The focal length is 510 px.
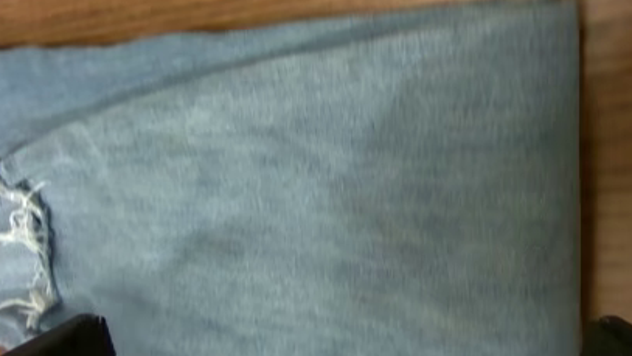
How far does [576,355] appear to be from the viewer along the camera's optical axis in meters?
0.193

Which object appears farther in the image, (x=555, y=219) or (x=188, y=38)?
(x=188, y=38)

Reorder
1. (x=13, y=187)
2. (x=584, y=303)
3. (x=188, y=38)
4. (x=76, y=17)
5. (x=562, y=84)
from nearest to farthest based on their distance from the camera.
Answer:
(x=562, y=84) → (x=584, y=303) → (x=188, y=38) → (x=76, y=17) → (x=13, y=187)

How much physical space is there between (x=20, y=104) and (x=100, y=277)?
11.1 cm

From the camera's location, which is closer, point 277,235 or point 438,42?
point 438,42

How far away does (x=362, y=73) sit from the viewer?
0.640ft

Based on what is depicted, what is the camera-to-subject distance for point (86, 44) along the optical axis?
0.269 meters

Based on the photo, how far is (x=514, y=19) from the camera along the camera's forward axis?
0.554ft

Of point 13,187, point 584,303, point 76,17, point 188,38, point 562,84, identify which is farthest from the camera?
point 13,187

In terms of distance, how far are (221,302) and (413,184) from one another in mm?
123

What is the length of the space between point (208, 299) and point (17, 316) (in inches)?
6.13

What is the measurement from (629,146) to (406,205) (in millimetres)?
84

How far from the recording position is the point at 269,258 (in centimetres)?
24.4

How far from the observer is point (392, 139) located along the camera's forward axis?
0.650ft

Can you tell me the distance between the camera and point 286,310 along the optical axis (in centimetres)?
24.8

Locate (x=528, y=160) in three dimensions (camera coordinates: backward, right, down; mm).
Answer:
(-178, 77, -6)

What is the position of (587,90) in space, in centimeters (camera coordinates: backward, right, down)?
(-16.7, 9.4, -3.0)

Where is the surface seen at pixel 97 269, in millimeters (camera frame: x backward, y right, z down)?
(-303, -127, 53)

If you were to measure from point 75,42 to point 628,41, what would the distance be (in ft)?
0.849

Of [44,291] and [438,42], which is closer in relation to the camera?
[438,42]

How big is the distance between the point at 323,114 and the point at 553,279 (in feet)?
0.360

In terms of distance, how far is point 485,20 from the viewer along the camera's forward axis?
17.3cm

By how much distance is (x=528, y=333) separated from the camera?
0.639 feet
